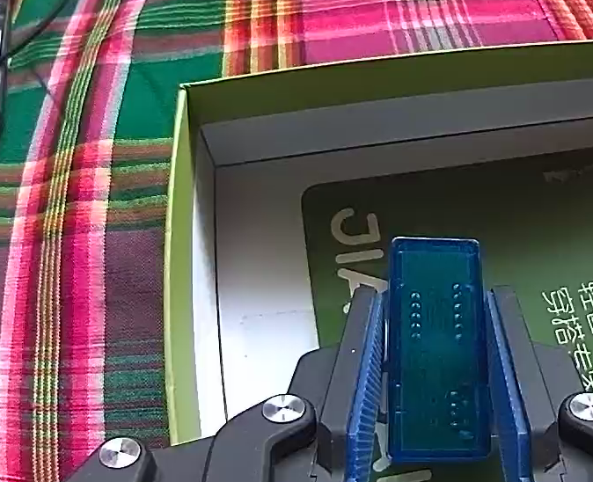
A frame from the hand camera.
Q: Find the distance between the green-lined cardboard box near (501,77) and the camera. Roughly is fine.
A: The camera is 0.14 m from the green-lined cardboard box near (501,77).
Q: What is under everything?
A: a colourful plaid cloth
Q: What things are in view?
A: gripper, translucent blue device, open box, dark green card, plaid cloth
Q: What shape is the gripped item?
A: a rectangular block
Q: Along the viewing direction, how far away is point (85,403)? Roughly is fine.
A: Its depth is about 0.14 m.
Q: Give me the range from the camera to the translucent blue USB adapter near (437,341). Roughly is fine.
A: 0.11 m, roughly.
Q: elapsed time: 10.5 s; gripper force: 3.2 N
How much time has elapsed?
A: 10.5 s
